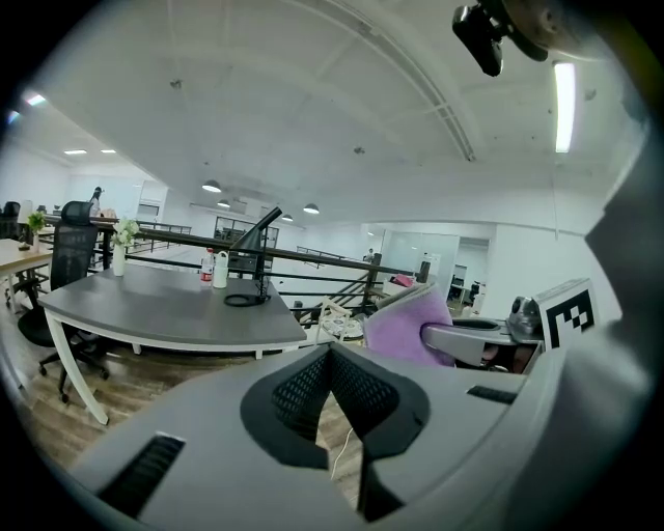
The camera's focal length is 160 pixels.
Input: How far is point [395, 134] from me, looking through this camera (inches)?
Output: Looks like 93.4 in.
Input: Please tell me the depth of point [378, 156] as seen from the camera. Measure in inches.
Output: 122.7 in, roughly.
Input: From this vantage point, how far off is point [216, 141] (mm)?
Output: 2627 mm, roughly.
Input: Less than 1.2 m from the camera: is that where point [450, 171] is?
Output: no
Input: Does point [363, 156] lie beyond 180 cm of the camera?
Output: yes
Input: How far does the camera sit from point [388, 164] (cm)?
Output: Around 334.4 cm.
